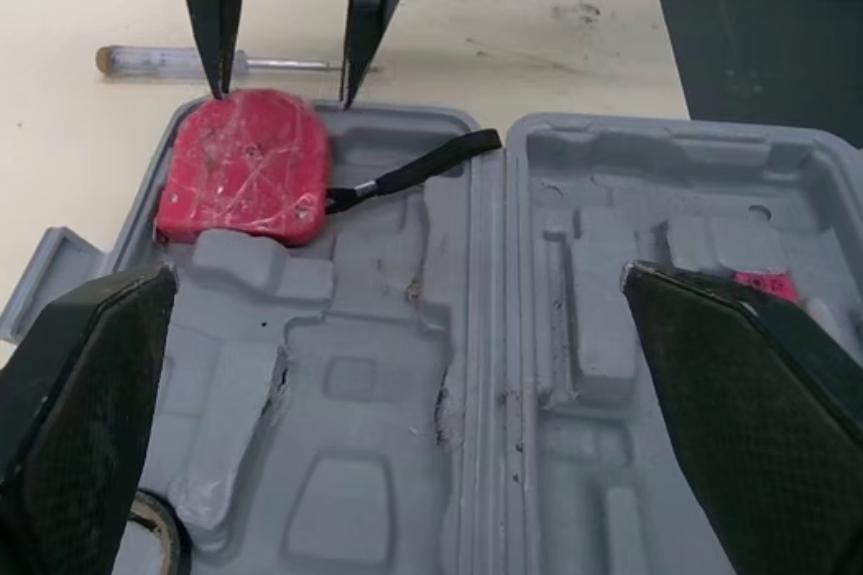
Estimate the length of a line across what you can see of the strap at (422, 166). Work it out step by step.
Actual size ≈ 6.6 cm
Edges: (326, 207), (499, 134)
Size in pixels = √((499 − 326)² + (207 − 134)²) = 188 px
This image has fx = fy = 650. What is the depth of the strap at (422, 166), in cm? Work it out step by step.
Distance = focal length × actual size / size in pixels = 650 × 6.6 / 188 = 22.8 cm
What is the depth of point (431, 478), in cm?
17.4
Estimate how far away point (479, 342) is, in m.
0.186
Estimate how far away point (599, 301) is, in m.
0.190
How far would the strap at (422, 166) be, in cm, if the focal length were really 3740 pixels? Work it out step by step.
Distance = focal length × actual size / size in pixels = 3740 × 6.6 / 188 = 131.3 cm
